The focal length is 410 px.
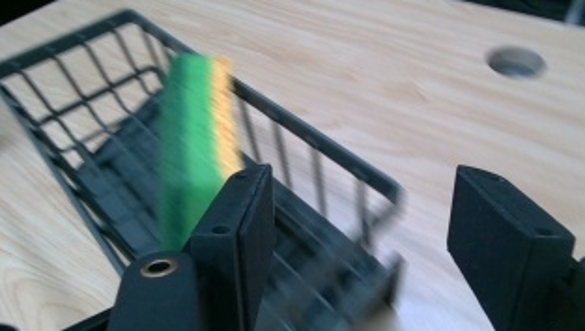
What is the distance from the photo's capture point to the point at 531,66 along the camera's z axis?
14.08 inches

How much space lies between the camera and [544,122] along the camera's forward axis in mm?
293

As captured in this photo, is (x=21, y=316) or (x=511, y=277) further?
(x=21, y=316)

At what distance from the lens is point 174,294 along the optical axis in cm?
6.3

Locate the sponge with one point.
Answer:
[189, 146]

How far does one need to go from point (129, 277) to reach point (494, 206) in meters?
0.069

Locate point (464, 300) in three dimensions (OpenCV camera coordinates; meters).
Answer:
(0.095, 0.074, 0.212)

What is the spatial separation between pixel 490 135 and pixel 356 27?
0.197 meters

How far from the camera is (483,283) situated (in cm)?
8.3

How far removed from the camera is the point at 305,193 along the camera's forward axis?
280mm

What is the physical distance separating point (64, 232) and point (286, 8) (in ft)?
1.072

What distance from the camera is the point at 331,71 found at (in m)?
0.376

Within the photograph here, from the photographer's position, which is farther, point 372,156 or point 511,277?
point 372,156

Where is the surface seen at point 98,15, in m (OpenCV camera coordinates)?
(-0.235, -0.182, 0.525)

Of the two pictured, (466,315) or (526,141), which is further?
(526,141)

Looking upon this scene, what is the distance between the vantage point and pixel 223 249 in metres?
0.072

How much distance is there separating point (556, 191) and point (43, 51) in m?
0.329

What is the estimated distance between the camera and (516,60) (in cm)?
36.8
